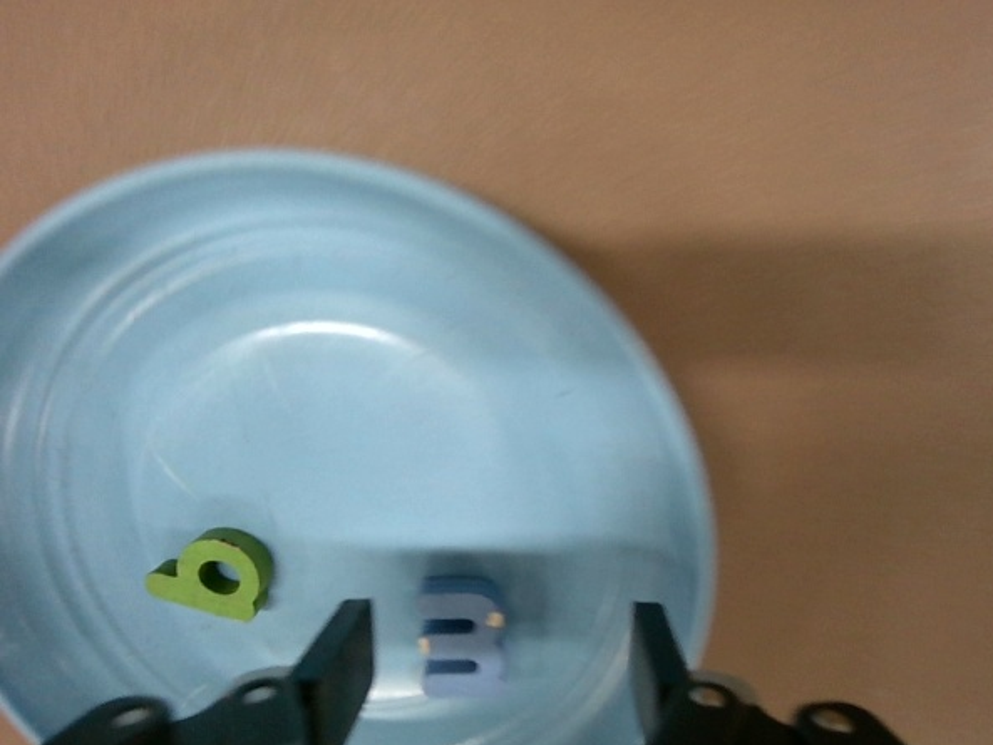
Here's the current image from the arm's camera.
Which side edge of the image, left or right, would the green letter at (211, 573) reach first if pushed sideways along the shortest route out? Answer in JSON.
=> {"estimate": "left"}
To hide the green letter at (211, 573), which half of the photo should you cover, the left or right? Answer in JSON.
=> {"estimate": "left"}
